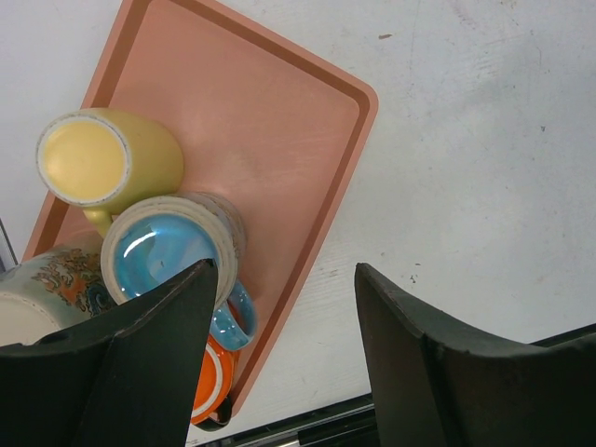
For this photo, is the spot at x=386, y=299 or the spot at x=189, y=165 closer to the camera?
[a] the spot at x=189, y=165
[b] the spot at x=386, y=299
b
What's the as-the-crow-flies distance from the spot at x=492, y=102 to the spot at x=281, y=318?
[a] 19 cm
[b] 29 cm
b
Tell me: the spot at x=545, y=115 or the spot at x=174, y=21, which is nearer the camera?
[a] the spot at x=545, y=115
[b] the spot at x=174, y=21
b
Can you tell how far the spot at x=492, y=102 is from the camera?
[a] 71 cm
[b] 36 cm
b
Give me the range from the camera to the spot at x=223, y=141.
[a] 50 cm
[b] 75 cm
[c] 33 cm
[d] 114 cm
c
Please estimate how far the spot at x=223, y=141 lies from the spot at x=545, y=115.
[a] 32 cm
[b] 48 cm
a
